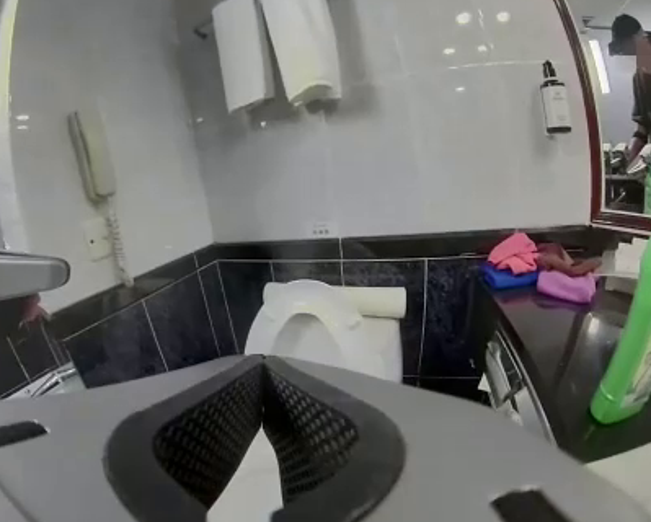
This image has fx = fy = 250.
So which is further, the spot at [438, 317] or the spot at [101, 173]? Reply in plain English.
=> Of the spot at [438, 317] and the spot at [101, 173], the one with the larger depth is the spot at [438, 317].
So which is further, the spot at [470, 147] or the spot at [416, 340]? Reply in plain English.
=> Of the spot at [470, 147] and the spot at [416, 340], the one with the larger depth is the spot at [416, 340].
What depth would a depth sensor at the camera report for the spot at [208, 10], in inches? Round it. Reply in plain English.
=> The distance between the lens and the spot at [208, 10] is 20 in.
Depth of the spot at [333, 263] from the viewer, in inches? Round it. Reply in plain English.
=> The range from the camera to the spot at [333, 263] is 29 in.
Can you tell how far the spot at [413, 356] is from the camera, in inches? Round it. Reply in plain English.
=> The photo places the spot at [413, 356] at a depth of 31 in.
